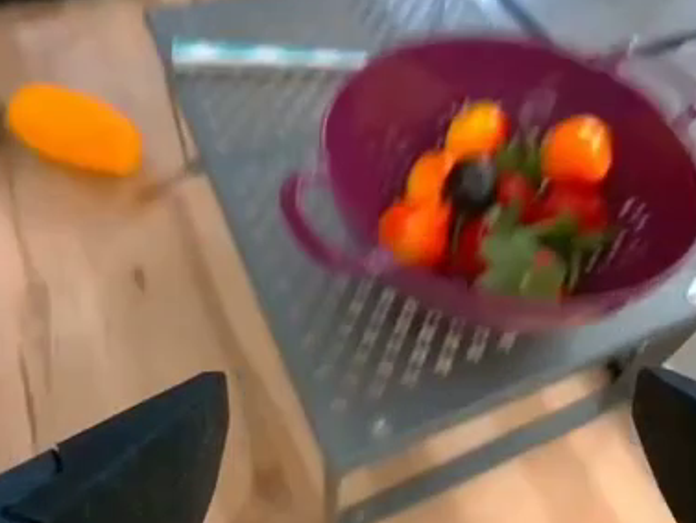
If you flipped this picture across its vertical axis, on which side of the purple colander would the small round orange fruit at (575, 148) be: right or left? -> Left
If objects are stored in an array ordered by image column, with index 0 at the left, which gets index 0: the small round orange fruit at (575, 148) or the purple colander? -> The purple colander
